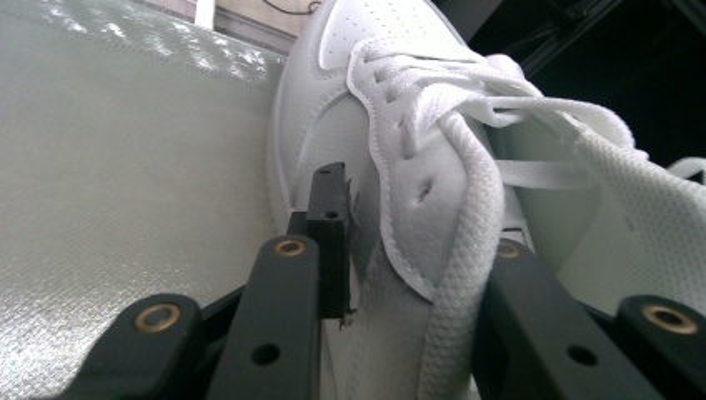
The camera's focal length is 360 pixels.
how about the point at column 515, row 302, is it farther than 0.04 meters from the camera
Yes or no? Yes
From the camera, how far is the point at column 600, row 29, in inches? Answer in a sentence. From where the picture was taken, the point at column 600, row 29 is about 41.3 inches away.
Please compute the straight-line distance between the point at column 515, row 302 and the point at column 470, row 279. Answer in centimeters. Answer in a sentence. The point at column 515, row 302 and the point at column 470, row 279 sit about 1.1 centimeters from each other.
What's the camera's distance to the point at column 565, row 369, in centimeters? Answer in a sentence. In camera coordinates, the point at column 565, row 369 has a depth of 4.9 centimeters.
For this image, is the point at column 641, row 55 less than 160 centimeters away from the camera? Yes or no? Yes
